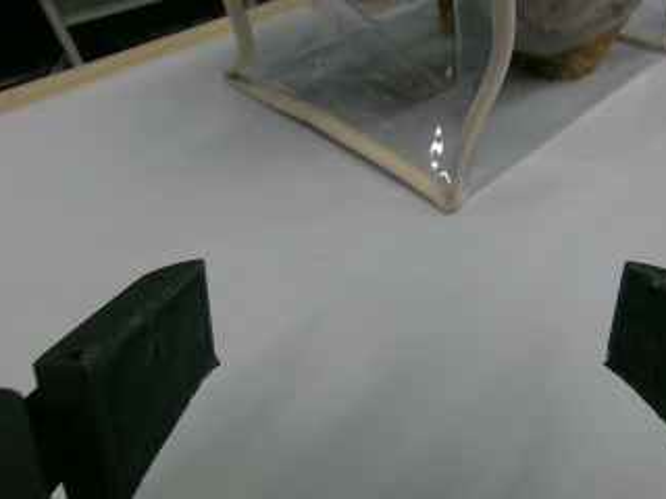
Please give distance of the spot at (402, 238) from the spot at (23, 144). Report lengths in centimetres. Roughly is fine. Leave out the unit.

25

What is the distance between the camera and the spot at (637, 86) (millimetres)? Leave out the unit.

280

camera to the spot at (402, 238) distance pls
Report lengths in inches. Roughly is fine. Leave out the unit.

8

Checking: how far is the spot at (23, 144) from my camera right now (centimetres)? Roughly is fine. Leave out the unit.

30

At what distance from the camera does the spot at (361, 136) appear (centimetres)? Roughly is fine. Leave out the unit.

26

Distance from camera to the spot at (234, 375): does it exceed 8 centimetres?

Yes

